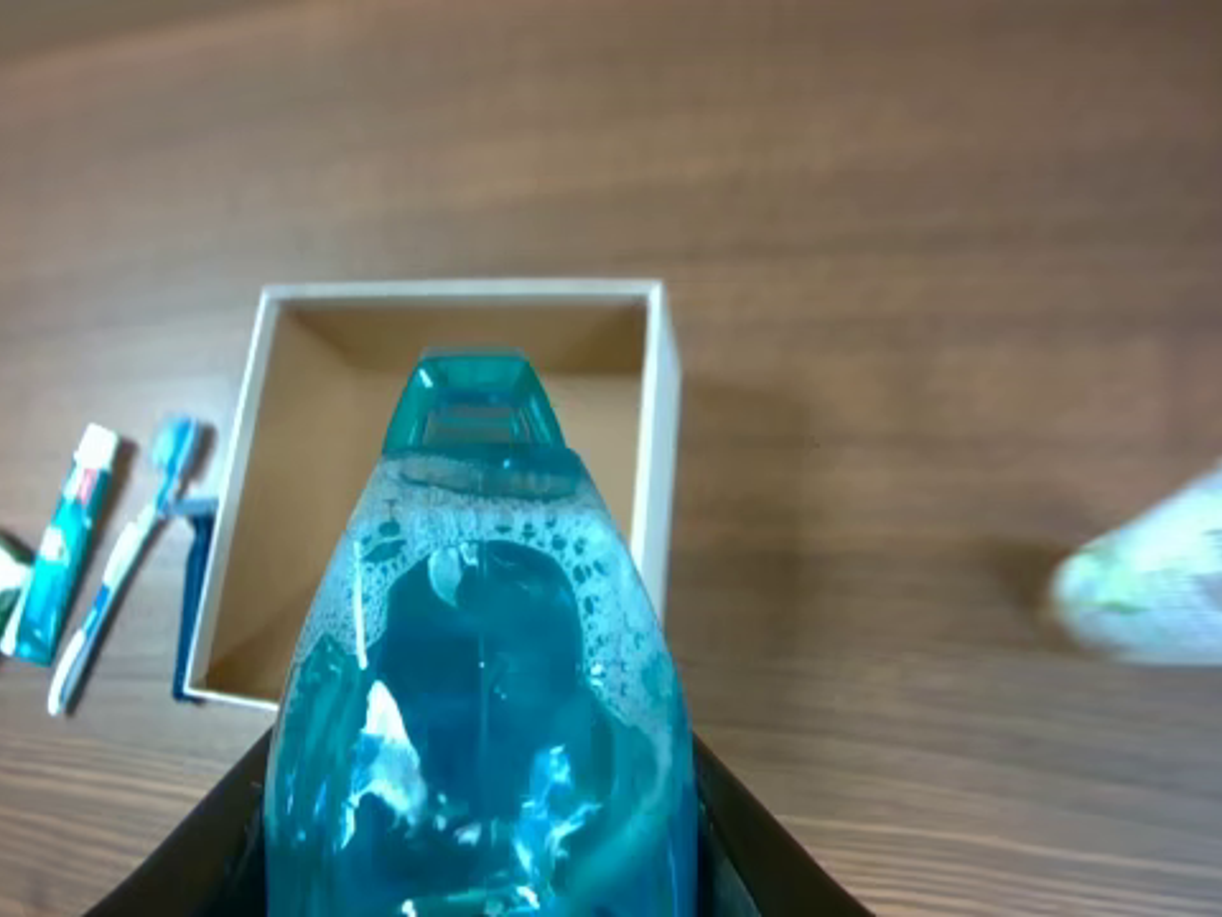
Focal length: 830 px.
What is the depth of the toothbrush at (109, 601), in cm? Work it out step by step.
Real span ~ 18.9 cm
Endpoints: (60, 715), (189, 418)
Span in the image = sqrt((189 - 60)**2 + (715 - 418)**2) = 324 px
Depth = focal length * real span / span in the image = 830 * 18.9 / 324 = 48.4 cm
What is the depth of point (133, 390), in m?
0.529
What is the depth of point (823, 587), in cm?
38.2
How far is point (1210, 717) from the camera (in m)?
0.328
